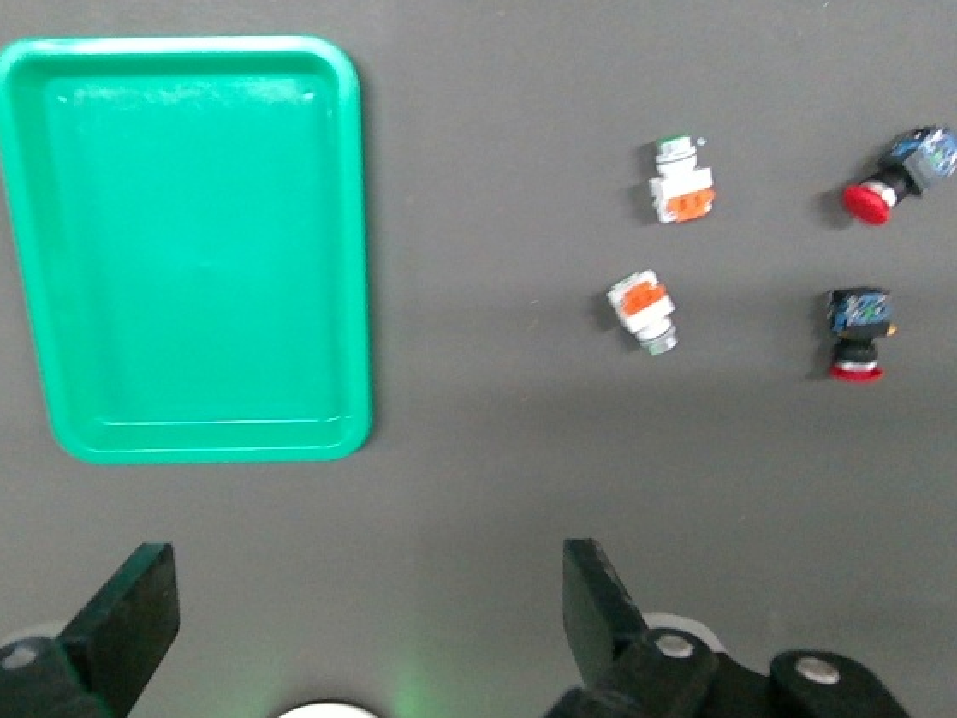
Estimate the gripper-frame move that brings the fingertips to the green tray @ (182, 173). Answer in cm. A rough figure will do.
It's 17 cm to the left, 16 cm up and 37 cm forward in the gripper's frame.

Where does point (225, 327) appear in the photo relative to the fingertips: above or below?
In the photo, point (225, 327) is above the fingertips.

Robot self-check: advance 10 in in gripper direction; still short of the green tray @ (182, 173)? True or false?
true

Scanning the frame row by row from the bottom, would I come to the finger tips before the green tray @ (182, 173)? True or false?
True.

